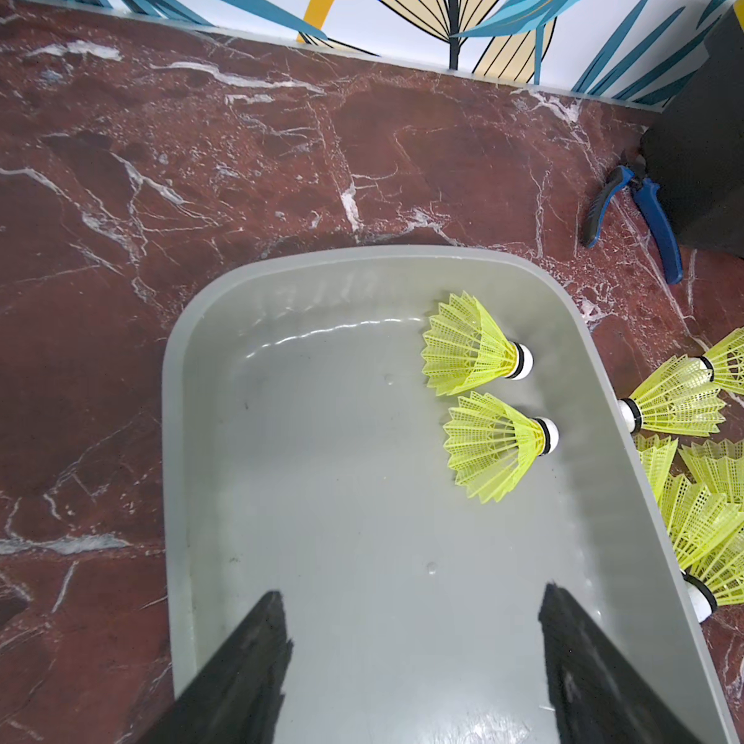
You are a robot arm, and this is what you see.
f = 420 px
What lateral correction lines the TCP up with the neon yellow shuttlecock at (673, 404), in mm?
199 mm right, roughly.
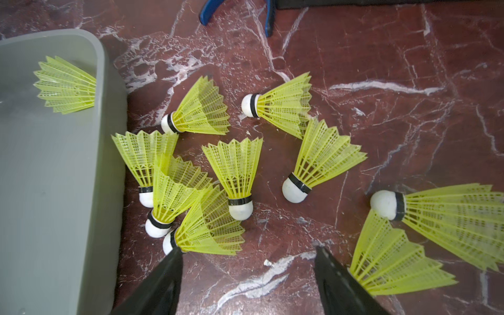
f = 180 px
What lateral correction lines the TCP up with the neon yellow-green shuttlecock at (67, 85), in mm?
222 mm left, roughly.
